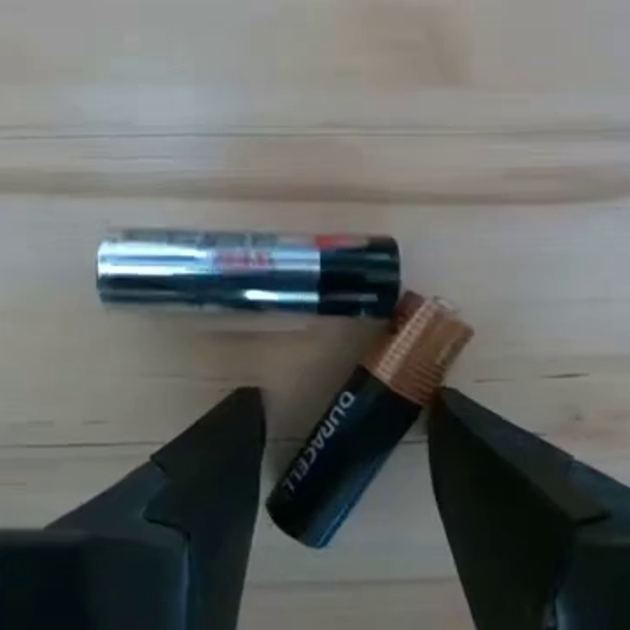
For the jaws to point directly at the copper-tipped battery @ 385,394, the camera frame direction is up.
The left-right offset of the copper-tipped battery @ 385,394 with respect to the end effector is 6 mm to the right.
